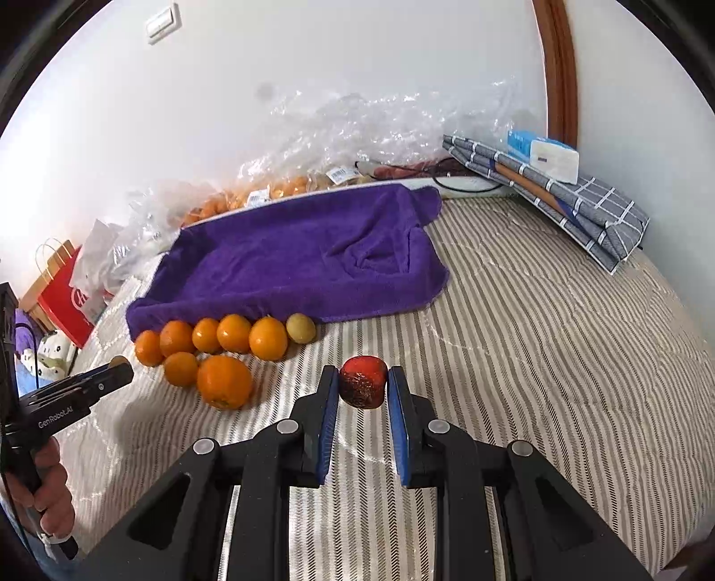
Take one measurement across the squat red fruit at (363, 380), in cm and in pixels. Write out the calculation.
Physical size ≈ 2.3 cm
Opposite edges: (363, 355), (363, 409)
Size in pixels = 409 - 355 = 54 px
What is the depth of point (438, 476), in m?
0.062
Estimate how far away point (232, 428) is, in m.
0.175
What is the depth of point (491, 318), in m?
0.211
